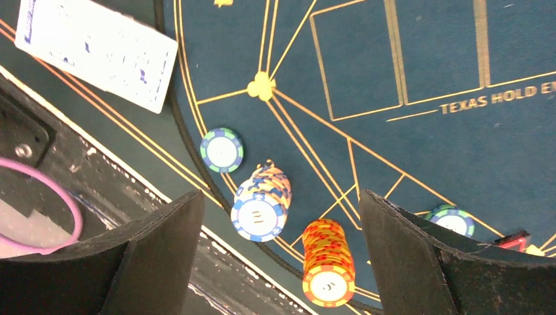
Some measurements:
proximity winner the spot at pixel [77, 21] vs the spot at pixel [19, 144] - the spot at pixel [77, 21]
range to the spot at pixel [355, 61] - 0.234 meters
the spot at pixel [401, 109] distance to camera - 0.240 meters
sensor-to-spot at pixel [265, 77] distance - 0.248 meters
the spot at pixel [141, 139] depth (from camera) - 0.284 meters
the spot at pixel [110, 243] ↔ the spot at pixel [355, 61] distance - 0.217 meters
